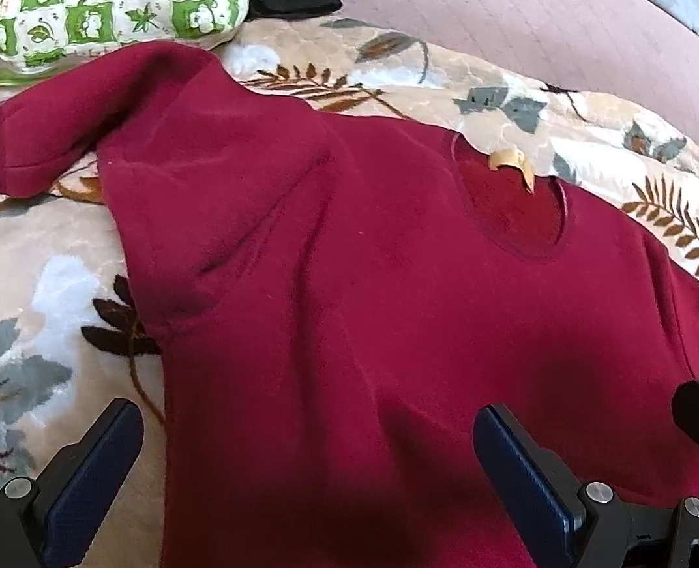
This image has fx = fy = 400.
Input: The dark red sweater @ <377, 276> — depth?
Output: The depth is 19.7 centimeters.
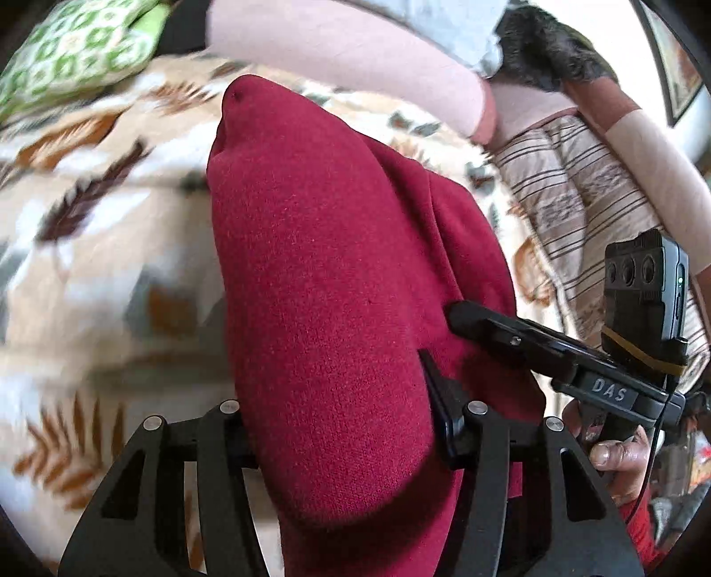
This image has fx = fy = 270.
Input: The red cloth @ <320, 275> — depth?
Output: The depth is 7.6 centimeters.
